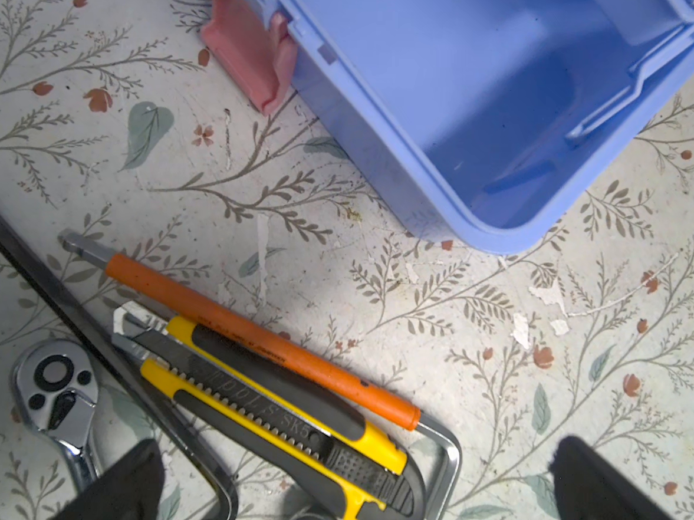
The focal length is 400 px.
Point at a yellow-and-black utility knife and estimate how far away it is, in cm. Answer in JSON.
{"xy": [260, 404], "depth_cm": 18.0}
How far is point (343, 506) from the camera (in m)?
0.175
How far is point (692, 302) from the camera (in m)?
0.238
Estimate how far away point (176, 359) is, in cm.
17.7
